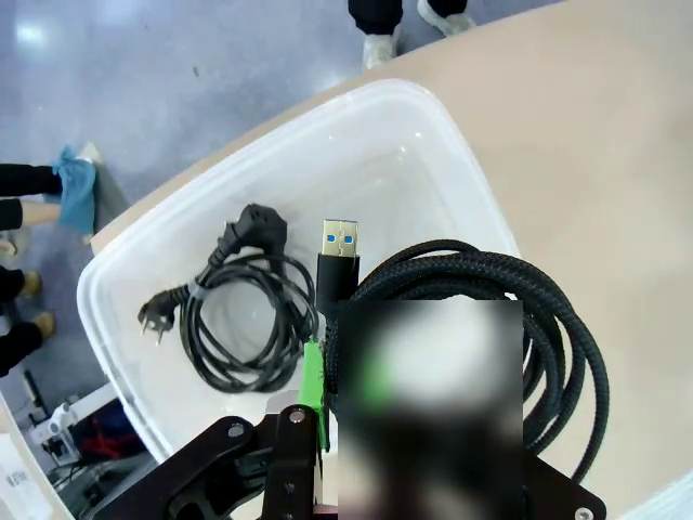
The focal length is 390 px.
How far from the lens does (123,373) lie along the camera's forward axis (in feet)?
0.977

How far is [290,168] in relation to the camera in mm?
296

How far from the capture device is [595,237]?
1.060ft

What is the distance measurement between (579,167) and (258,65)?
1204 millimetres

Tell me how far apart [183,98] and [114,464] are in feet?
5.126

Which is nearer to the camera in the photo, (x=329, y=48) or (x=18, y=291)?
(x=329, y=48)

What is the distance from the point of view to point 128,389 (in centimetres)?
29.4

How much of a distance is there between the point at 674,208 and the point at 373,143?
32.1 cm

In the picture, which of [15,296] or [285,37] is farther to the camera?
[15,296]

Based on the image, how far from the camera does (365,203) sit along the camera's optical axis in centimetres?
34.1

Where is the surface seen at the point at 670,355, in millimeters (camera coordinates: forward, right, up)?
(320, 360, -98)

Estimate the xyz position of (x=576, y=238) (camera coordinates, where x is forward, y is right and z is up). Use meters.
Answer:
(0.327, 0.218, 0.027)

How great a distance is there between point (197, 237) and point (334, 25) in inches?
45.11

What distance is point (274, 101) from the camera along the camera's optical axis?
1.228 metres

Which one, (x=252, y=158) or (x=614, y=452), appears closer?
(x=252, y=158)

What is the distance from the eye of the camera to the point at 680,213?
301mm

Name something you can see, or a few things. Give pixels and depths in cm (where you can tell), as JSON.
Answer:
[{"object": "braided USB cable", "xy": [564, 358]}, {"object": "blue cloth", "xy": [73, 194], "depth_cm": 124.6}]

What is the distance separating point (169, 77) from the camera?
127.2cm
